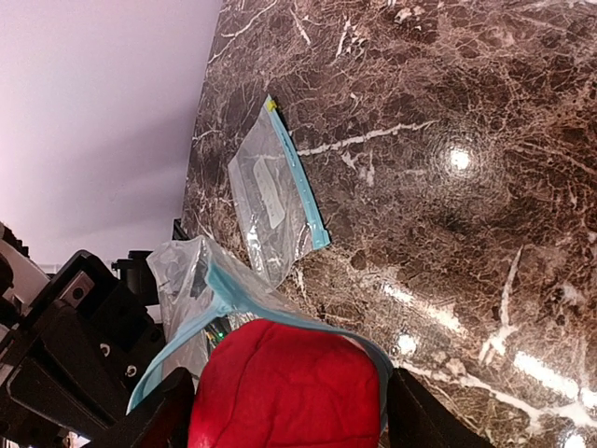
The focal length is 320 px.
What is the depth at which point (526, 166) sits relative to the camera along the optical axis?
139mm

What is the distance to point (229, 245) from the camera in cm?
44.2

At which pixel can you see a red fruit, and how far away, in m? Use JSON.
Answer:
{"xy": [280, 374], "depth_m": 0.079}

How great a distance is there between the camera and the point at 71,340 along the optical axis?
9.7 cm

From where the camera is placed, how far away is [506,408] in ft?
0.445

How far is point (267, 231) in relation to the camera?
357 mm

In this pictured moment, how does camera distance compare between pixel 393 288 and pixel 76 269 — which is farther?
pixel 393 288

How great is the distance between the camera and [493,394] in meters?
0.144

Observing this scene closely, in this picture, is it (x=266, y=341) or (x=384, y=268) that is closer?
(x=266, y=341)

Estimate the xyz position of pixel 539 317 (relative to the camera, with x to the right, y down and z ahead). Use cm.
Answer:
(13.3, 5.0, 12.9)

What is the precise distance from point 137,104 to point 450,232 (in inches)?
24.77

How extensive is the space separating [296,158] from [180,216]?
0.470 meters

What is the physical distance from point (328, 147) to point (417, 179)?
0.098m

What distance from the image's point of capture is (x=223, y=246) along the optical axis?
1.515 feet

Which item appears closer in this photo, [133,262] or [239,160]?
[239,160]

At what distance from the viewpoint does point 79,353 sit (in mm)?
95

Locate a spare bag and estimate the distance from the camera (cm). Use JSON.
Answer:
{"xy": [270, 201], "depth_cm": 35.1}

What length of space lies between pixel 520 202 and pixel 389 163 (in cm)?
10.1

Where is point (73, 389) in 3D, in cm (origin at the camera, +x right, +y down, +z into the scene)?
(-7.9, 6.0, 8.7)
